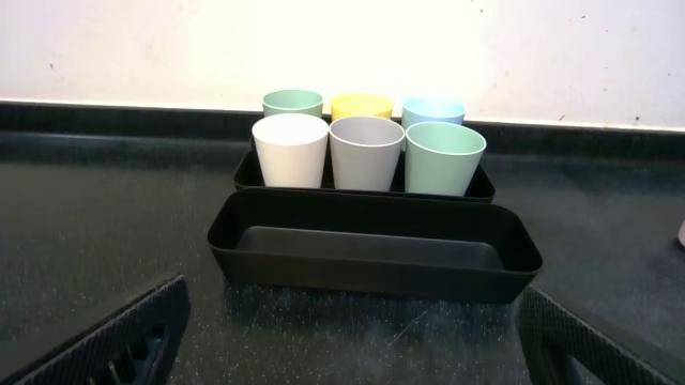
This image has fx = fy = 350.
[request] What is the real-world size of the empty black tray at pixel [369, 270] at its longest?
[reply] approx. 0.263 m
